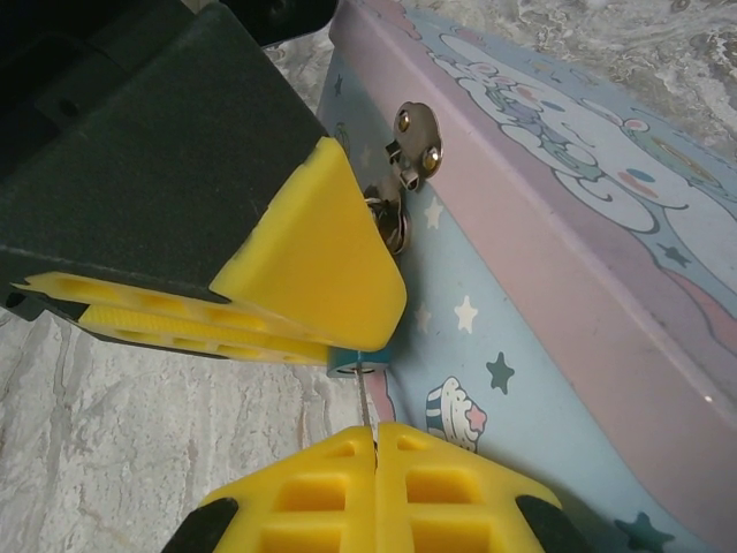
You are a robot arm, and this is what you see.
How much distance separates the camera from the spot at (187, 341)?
Somewhere near 11cm.
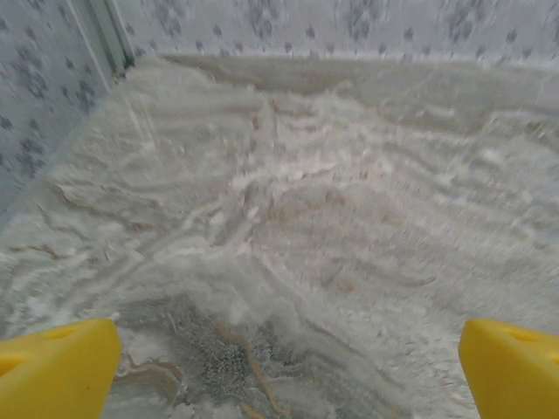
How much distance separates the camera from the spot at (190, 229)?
Somewhere near 24cm.
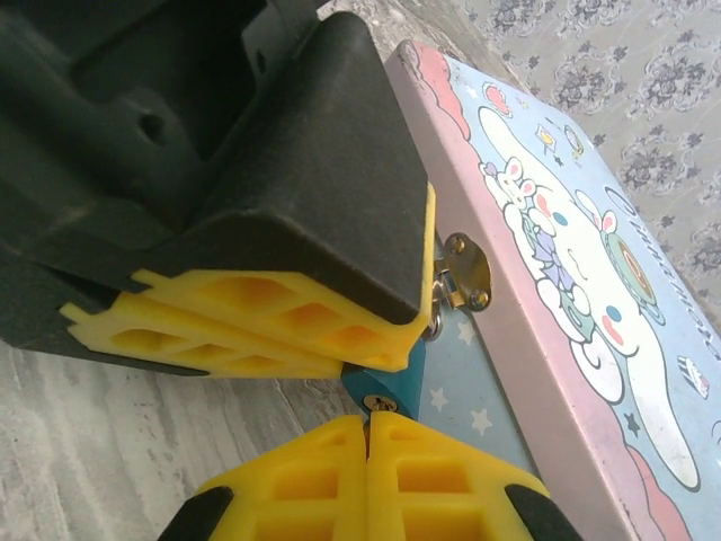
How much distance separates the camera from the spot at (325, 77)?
Somewhere near 6cm.
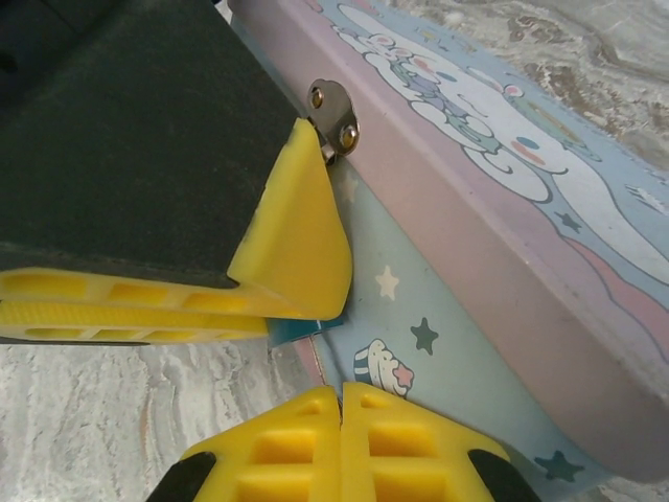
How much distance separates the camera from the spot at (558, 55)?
Somewhere near 32cm.
